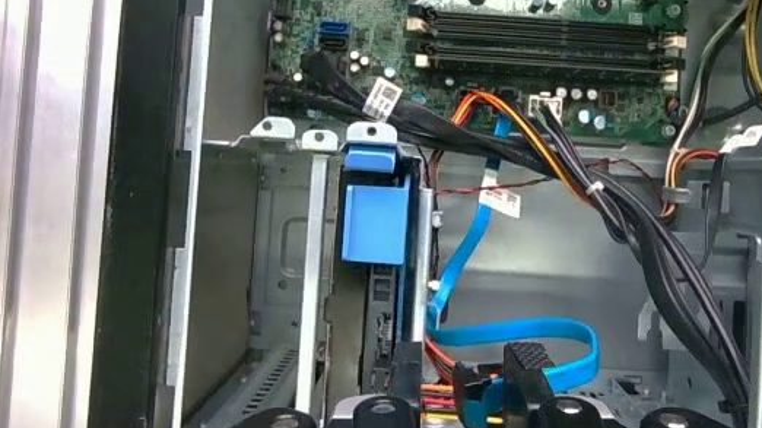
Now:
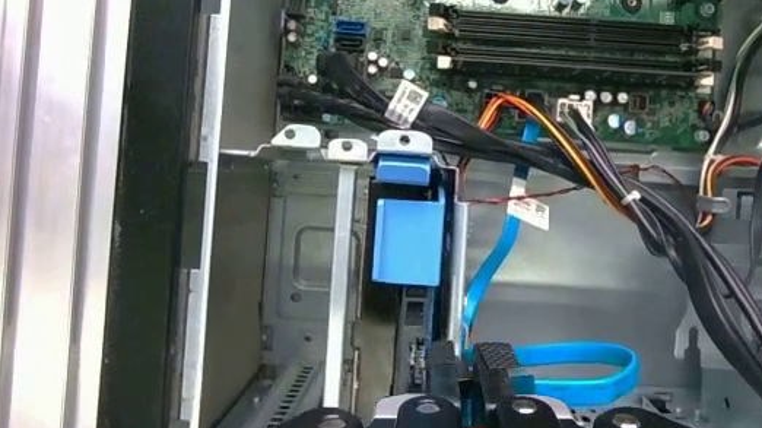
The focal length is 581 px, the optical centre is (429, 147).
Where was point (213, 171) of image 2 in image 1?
[197, 159]
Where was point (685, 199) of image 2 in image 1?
[654, 191]
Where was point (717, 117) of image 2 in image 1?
[683, 113]
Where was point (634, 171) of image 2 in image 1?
[603, 164]
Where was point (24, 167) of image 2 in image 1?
[24, 161]
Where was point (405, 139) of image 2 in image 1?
[372, 130]
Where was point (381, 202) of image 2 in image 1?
[350, 188]
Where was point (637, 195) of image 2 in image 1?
[600, 185]
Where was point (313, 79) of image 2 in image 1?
[298, 77]
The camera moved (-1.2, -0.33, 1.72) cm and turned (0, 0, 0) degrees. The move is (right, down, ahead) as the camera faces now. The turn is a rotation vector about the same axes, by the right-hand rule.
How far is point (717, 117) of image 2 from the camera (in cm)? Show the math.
In image 1: (683, 113)
Lens distortion: small
Corrected for the turn = (683, 113) rotated by (0, 0, 0) degrees = (683, 113)
Shift in x = 683 − 717 = -34 px
Pixels from centre = 683 − 429 = 254 px
Depth = (focal length × move right − pixels from centre × move ahead) / shift = (581 × (-1.2) − 254 × 1.72) / (-34) = (-697.2 − 436.88) / (-34) = -1134.08 / (-34) = 33.4 cm
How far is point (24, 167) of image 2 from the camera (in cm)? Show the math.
In image 1: (24, 161)
Lens distortion: small
Corrected for the turn = (24, 161) rotated by (0, 0, 0) degrees = (24, 161)
Shift in y = 161 − 167 = -6 px, too small to triangulate
Estimated depth ≈ 34.0 cm
